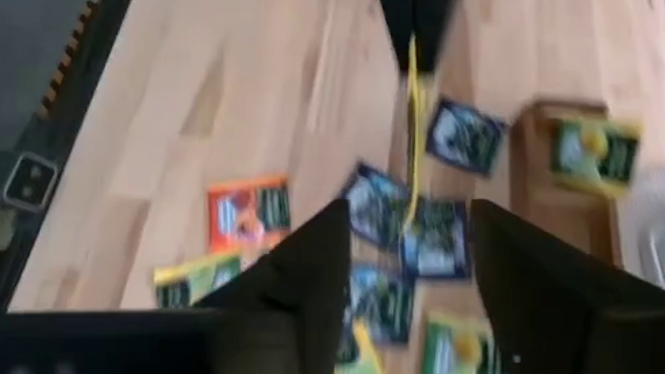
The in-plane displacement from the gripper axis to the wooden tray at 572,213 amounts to 174 mm right and 155 mm down.
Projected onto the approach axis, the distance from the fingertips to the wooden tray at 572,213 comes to 271 mm.
